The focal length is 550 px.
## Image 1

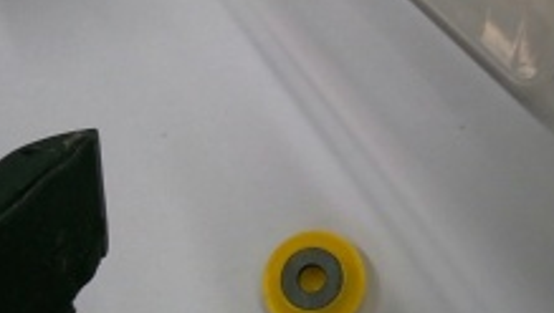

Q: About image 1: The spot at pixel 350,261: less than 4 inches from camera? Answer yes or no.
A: No
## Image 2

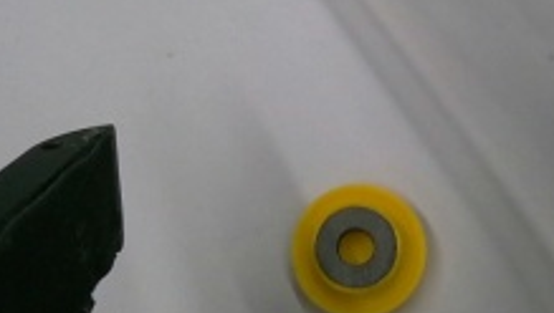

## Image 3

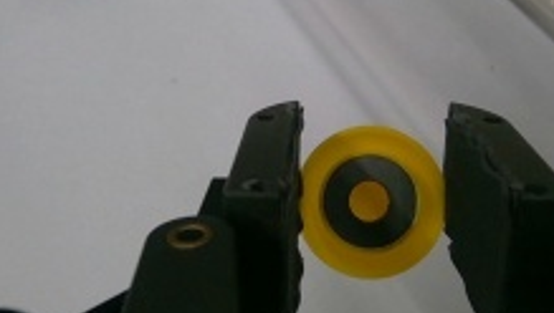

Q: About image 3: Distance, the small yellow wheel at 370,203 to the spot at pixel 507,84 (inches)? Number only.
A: 3.8
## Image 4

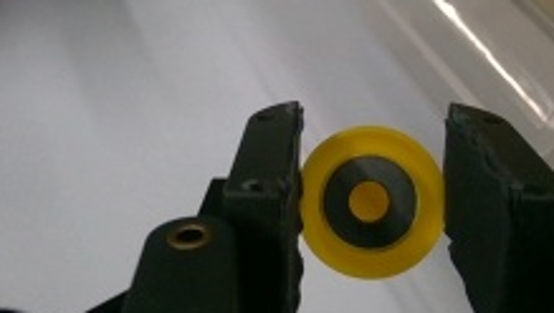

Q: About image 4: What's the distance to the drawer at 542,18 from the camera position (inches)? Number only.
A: 9.6
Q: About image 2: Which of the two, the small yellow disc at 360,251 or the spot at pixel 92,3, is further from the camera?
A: spot at pixel 92,3
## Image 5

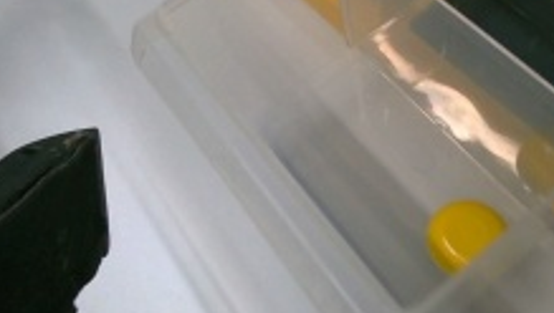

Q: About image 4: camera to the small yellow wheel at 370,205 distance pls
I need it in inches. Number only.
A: 3.5
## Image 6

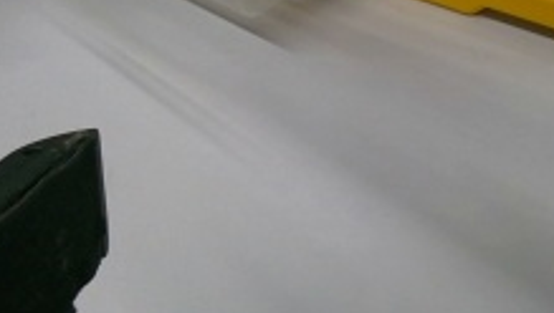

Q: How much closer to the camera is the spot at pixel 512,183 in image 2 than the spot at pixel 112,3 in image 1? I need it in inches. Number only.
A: 4.7
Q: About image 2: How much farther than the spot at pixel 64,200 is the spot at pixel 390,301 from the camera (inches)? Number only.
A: 1.7
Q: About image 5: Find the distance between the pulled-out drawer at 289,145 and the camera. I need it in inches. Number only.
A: 10.2
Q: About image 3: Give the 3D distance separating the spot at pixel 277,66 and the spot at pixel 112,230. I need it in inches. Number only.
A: 2.9
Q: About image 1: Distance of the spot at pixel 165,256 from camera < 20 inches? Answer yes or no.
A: Yes
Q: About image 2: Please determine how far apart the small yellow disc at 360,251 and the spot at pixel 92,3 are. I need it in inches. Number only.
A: 4.6
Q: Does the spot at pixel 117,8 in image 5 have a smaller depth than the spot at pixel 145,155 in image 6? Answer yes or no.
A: No
